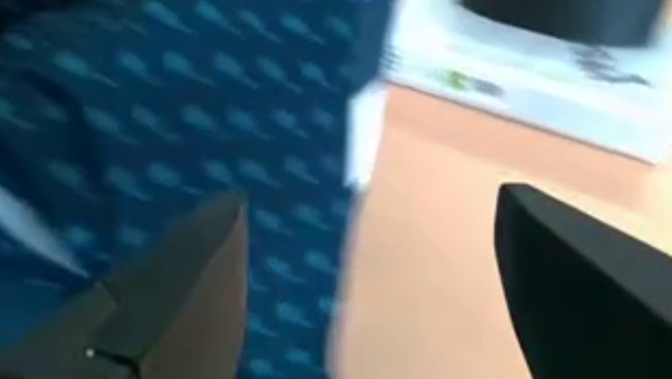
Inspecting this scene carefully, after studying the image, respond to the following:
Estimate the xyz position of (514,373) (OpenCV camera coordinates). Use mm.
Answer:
(105, 108, 435)

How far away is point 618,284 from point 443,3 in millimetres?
754

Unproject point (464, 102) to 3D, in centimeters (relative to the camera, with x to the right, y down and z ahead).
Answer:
(12.1, -8.3, 66.6)

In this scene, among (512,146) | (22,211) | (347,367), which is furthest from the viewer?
(512,146)

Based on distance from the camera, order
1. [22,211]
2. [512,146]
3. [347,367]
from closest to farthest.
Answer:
[22,211] → [347,367] → [512,146]

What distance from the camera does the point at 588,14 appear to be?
27.84 inches

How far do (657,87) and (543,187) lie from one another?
0.635 feet

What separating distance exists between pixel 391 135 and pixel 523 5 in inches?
9.05

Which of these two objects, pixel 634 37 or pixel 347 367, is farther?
pixel 634 37

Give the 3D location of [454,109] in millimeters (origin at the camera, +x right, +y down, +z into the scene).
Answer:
(110, -76, 658)

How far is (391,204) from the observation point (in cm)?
55.0

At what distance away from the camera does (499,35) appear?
29.16 inches

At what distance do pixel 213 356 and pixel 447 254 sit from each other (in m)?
0.436

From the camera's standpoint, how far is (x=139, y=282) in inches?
2.89

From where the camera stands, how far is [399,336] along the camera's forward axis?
1.489 ft

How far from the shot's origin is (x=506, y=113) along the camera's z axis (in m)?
0.656

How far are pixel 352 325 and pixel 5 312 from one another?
269mm

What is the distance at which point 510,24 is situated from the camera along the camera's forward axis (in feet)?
2.460

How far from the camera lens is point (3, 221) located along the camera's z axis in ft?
0.638

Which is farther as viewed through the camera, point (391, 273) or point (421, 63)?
point (421, 63)

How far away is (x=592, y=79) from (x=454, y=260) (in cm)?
28.4

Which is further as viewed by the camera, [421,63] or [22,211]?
[421,63]

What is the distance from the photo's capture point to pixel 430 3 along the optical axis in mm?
789
